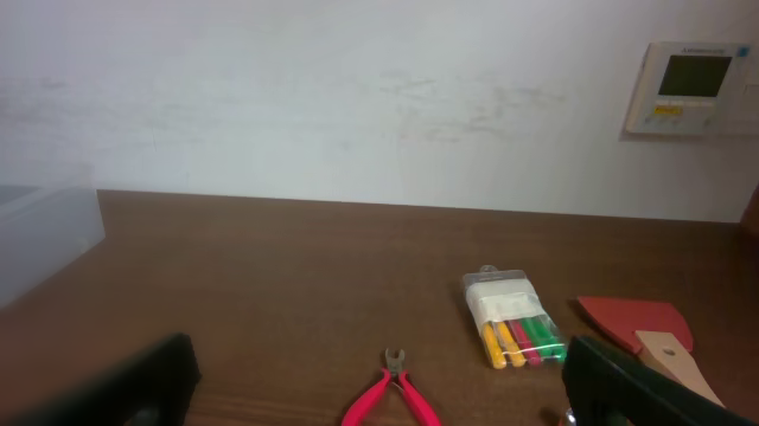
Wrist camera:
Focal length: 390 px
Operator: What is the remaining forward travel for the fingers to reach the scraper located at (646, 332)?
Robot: 208 mm
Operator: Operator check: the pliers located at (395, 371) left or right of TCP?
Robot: right
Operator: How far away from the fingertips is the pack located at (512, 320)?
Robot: 287 mm
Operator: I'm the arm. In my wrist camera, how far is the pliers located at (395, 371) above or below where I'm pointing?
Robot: down 178 mm
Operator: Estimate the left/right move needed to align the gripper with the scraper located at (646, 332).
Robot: right 252 mm
